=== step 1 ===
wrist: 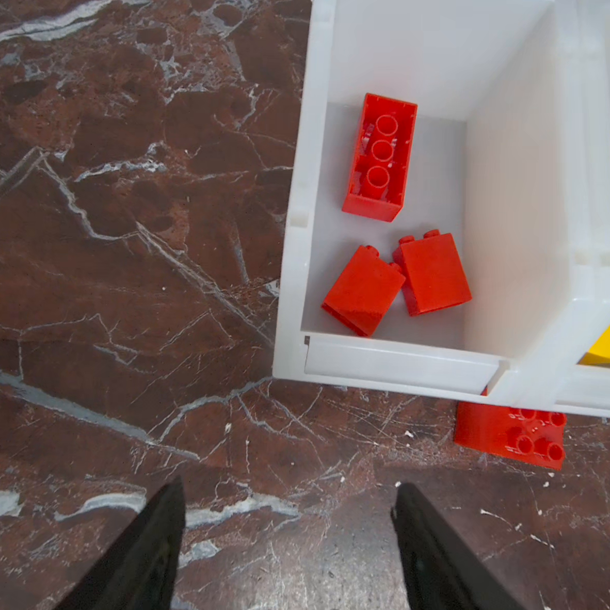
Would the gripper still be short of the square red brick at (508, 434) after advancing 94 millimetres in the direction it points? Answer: no
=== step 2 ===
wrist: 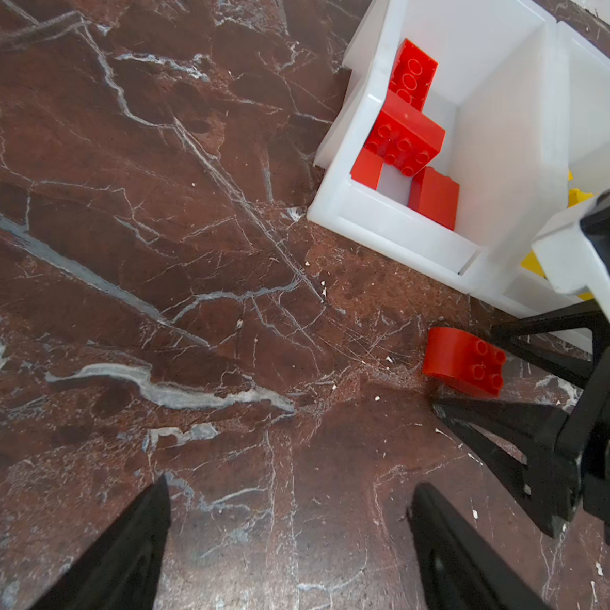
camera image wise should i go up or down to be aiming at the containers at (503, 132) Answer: up
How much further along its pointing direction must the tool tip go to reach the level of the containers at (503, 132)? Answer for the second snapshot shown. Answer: approx. 195 millimetres
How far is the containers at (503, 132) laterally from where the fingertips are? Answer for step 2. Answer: right by 147 millimetres
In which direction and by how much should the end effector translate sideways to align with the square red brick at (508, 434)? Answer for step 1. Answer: right by 116 millimetres
